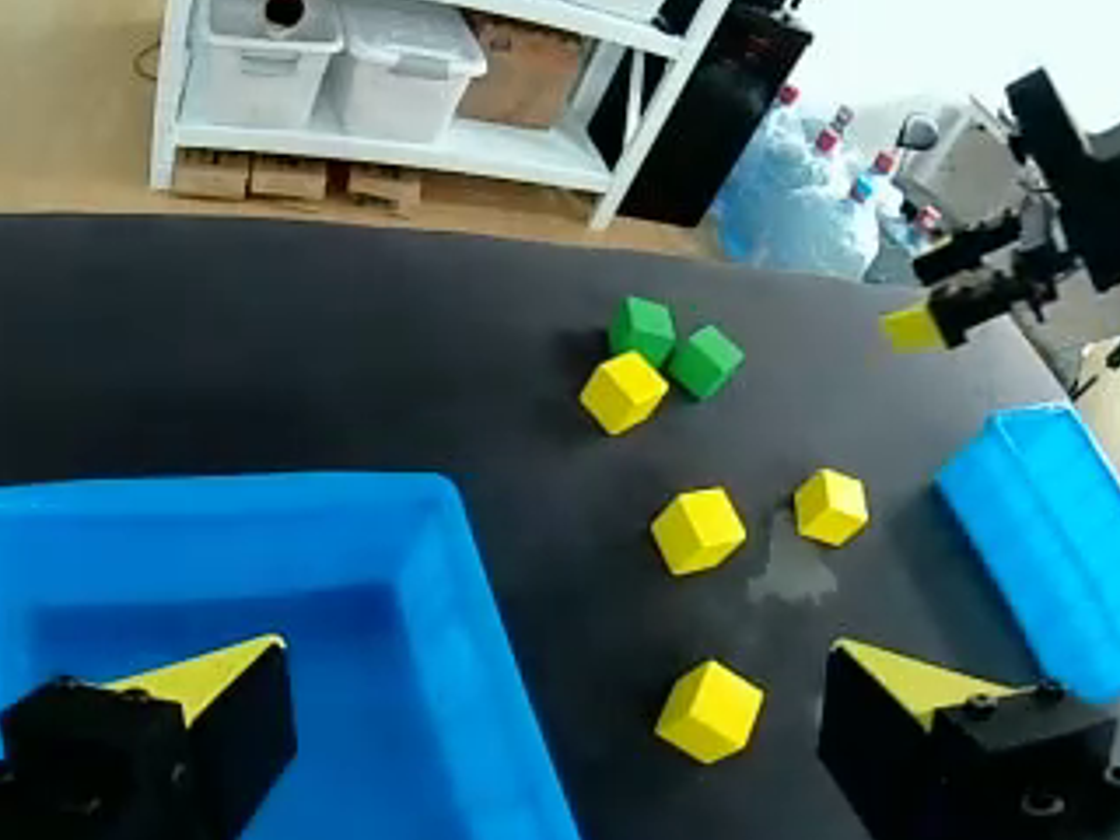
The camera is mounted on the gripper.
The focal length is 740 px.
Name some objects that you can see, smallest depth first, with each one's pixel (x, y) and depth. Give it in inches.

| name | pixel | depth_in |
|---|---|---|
| yellow cube | [708, 715] | 10.9 |
| yellow cube | [694, 530] | 13.5 |
| yellow cube | [621, 393] | 15.3 |
| yellow cube | [831, 509] | 15.4 |
| green cube | [642, 327] | 17.0 |
| green cube | [705, 358] | 17.2 |
| cardboard box | [530, 78] | 64.7 |
| clear plastic water bottle | [736, 208] | 76.8 |

